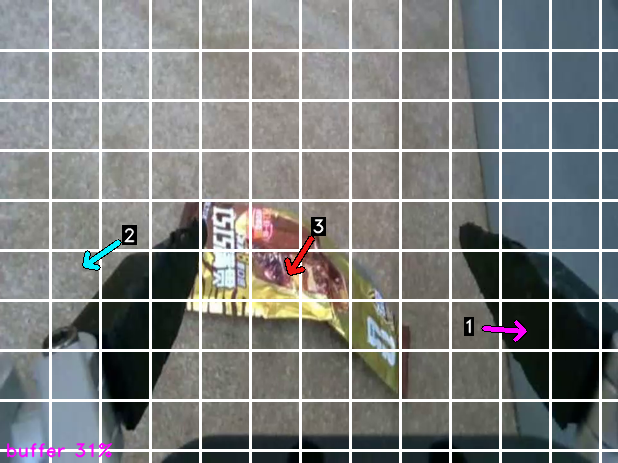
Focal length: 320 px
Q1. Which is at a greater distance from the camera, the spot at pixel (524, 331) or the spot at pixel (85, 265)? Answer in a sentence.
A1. Seen from the camera, of the spot at pixel (524, 331) and the spot at pixel (85, 265) the further one is the spot at pixel (85, 265).

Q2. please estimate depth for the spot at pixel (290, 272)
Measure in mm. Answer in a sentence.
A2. The distance between the lens and the spot at pixel (290, 272) is 239 millimeters.

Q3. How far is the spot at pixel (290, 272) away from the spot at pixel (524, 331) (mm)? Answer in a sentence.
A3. The straight-line distance between the spot at pixel (290, 272) and the spot at pixel (524, 331) is 167 millimeters.

